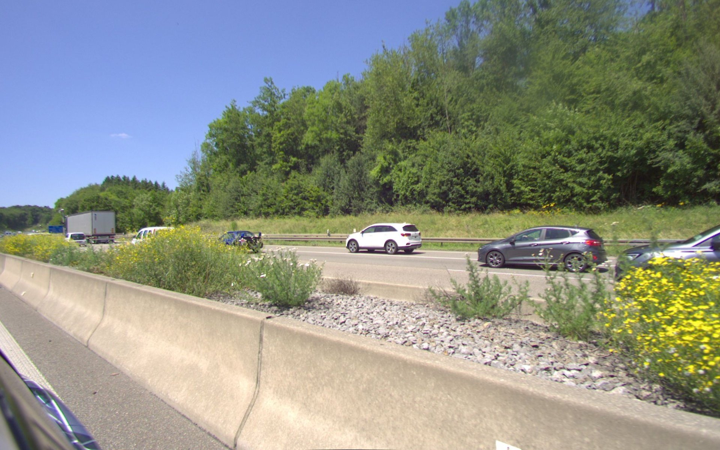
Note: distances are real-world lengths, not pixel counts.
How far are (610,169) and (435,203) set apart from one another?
12.3 metres

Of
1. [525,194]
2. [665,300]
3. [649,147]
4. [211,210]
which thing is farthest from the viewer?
[211,210]

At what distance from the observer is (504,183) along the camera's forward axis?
27.4m

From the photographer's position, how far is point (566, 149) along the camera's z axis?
24886 millimetres

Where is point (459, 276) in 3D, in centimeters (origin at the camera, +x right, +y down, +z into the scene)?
(306, 151, 1094)

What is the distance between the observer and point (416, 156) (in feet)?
119

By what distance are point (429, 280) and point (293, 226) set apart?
29.9 meters

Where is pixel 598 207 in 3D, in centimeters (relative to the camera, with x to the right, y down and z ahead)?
(1575, -98, 2415)

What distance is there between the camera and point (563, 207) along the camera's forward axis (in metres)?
25.4

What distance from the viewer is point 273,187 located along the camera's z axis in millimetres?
46614

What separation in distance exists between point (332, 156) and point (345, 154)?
322 centimetres

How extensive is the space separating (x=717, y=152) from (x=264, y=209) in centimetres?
4043

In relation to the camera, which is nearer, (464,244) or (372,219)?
(464,244)

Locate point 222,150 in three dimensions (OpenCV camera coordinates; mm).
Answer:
(-23481, -12732, 66794)

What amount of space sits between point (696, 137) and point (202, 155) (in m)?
69.8

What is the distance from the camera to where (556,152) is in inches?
980

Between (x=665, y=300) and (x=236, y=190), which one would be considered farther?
(x=236, y=190)

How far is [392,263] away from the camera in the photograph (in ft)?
52.7

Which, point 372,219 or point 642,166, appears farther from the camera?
point 372,219

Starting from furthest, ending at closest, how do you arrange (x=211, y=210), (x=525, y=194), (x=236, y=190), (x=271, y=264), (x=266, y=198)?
(x=211, y=210) > (x=236, y=190) > (x=266, y=198) > (x=525, y=194) > (x=271, y=264)

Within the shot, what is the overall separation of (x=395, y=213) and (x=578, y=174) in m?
15.2

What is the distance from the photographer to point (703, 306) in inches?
259

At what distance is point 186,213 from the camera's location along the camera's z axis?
200 ft
